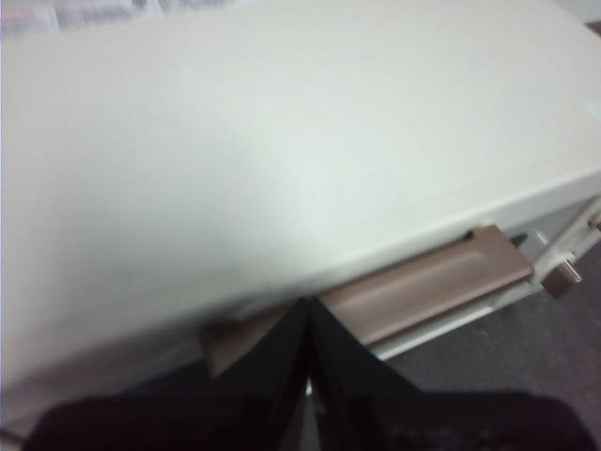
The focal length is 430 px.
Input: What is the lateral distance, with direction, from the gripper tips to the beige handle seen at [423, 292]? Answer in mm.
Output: right by 45
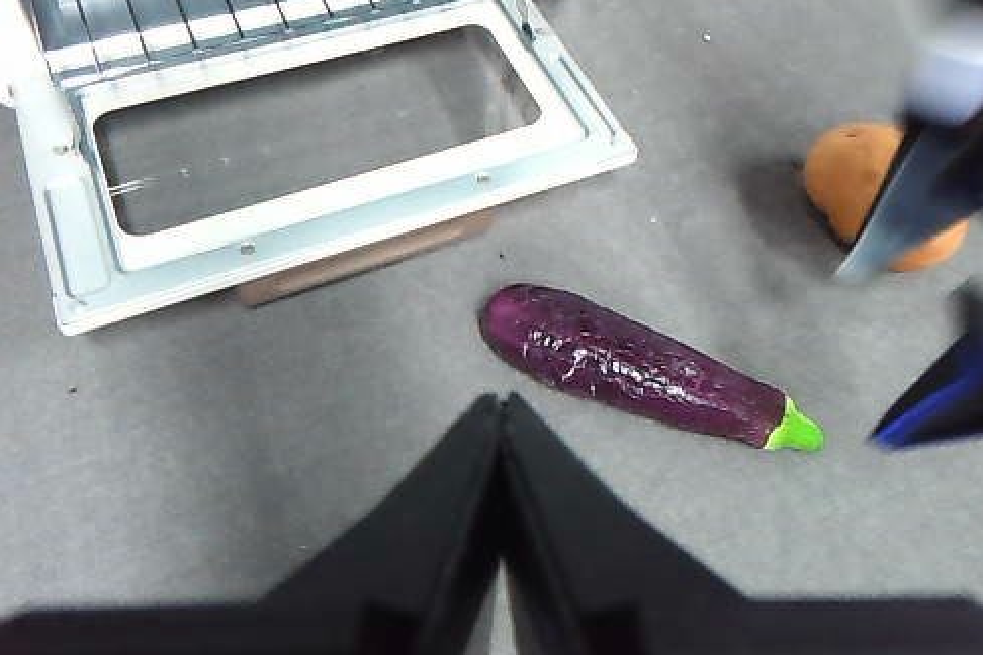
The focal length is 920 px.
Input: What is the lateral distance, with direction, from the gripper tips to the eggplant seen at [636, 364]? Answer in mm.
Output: right by 64
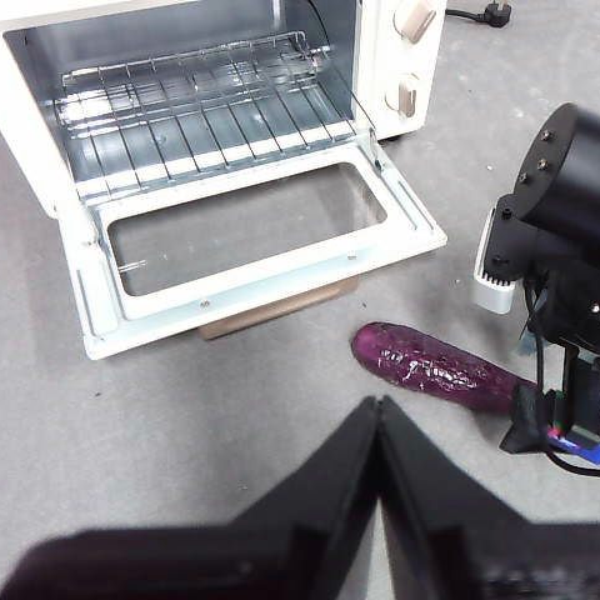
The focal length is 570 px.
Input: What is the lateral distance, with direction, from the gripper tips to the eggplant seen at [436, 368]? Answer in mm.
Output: right by 45
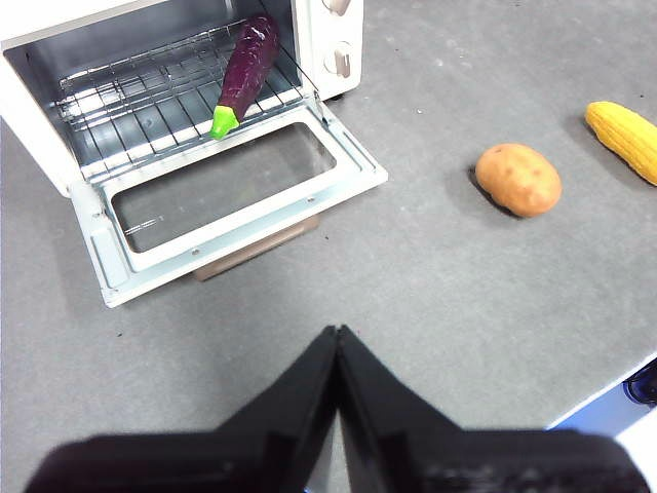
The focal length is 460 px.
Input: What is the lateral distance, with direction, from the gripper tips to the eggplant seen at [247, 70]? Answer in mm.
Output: left by 90
